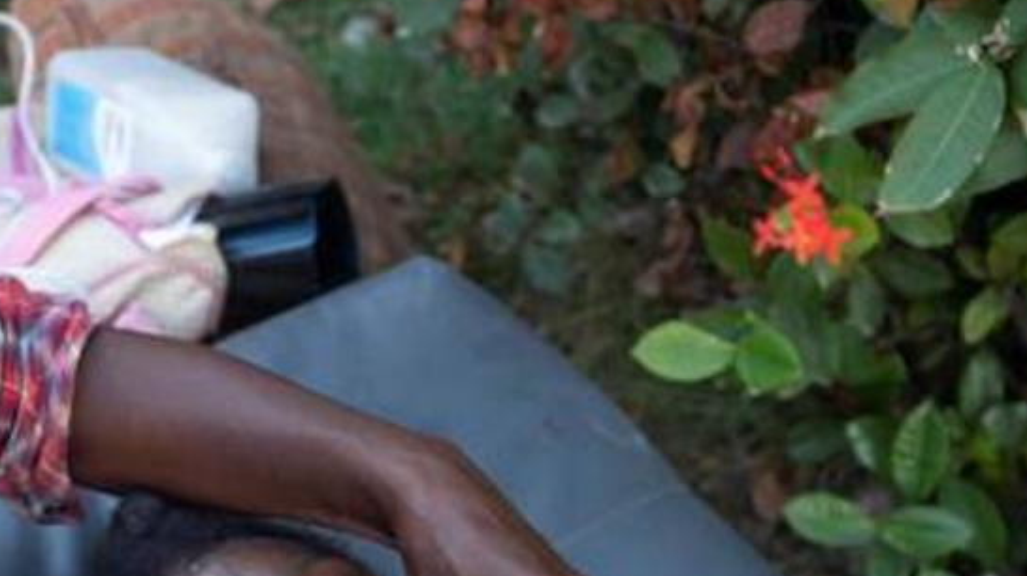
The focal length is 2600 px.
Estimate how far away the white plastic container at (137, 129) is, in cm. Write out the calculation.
Edge pixels: (42, 103), (259, 130)
Real size ≈ 29.5 cm
Size in the image = √((259 - 42)² + (130 - 103)²) = 219 px
Distance = focal length · real size / size in the image = 2600 · 29.5 / 219 = 350.2 cm
